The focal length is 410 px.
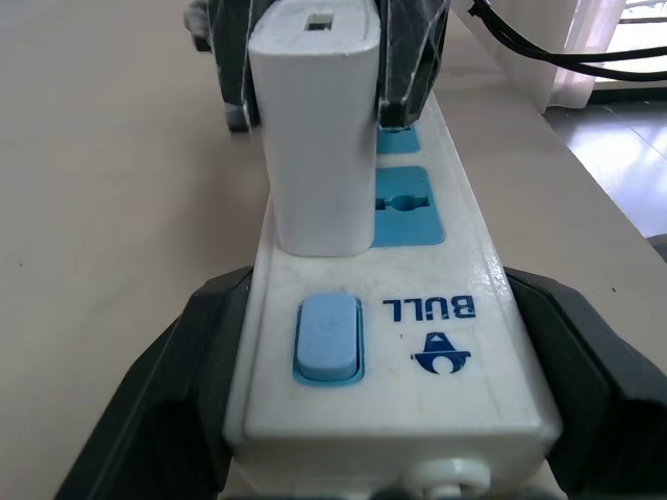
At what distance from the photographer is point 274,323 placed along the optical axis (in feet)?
0.27

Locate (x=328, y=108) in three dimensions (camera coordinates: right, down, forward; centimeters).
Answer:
(-0.1, -2.3, 6.6)

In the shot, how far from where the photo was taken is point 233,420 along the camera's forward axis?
6.8cm

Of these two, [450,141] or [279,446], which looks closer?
[279,446]

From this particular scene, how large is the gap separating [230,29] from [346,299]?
5.3 centimetres

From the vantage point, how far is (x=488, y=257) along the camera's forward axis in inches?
3.64

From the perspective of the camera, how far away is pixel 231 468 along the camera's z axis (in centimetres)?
8.3

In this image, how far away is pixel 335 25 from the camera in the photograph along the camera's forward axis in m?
0.07

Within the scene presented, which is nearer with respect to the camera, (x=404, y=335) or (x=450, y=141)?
(x=404, y=335)

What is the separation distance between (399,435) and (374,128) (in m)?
0.05

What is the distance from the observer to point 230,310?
0.08m

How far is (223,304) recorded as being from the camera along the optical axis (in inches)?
3.08

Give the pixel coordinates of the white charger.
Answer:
(318, 156)

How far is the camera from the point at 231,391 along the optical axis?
0.235 ft

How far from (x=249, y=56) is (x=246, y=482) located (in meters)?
0.08

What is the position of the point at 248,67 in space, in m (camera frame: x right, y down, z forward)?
(-0.014, -0.030, 0.067)

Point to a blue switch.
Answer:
[328, 339]
